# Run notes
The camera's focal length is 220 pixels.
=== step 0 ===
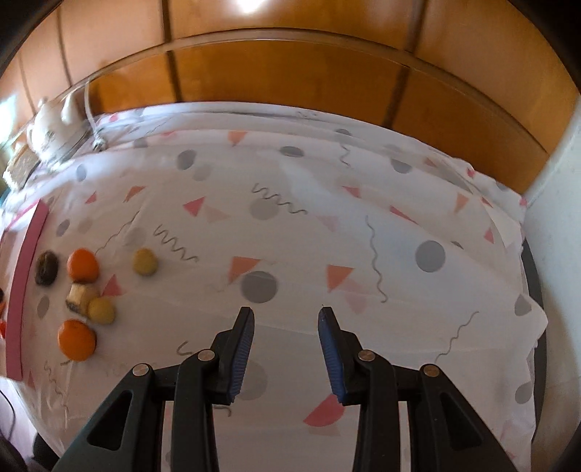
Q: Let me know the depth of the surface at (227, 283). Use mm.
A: about 184 millimeters
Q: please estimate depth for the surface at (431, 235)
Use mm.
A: about 176 millimeters
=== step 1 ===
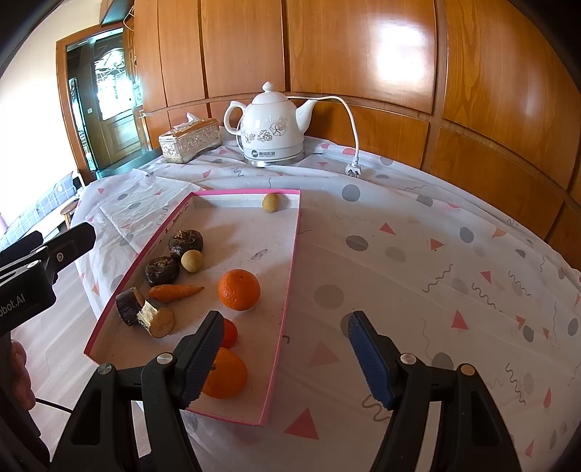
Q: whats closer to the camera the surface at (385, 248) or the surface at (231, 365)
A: the surface at (231, 365)
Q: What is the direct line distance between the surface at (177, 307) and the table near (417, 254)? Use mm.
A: about 303 millimeters
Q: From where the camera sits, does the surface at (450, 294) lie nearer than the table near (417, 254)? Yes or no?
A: yes
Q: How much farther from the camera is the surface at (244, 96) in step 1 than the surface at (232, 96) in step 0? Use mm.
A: 266 millimeters
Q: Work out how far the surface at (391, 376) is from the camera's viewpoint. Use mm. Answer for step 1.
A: about 63 millimeters
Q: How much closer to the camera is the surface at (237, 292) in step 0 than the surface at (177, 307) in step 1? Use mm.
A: 31 millimeters
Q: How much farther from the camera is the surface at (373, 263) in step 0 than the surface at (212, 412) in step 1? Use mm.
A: 63 millimeters
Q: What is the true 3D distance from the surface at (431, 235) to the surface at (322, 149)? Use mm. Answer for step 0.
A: about 155 millimeters
